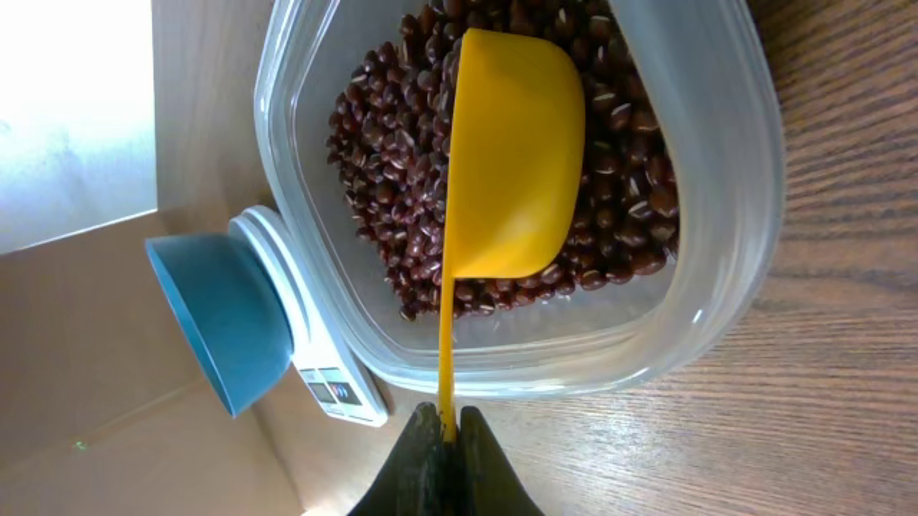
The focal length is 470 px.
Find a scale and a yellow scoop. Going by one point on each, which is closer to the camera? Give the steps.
Scale: at (336, 377), depth: about 40.8 cm
Yellow scoop: at (521, 112), depth: about 10.3 cm
Depths: 10.3 < 40.8
Answer: yellow scoop
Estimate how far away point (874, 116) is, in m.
0.100
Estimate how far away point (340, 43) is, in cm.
14.0
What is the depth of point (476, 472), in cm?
6.5
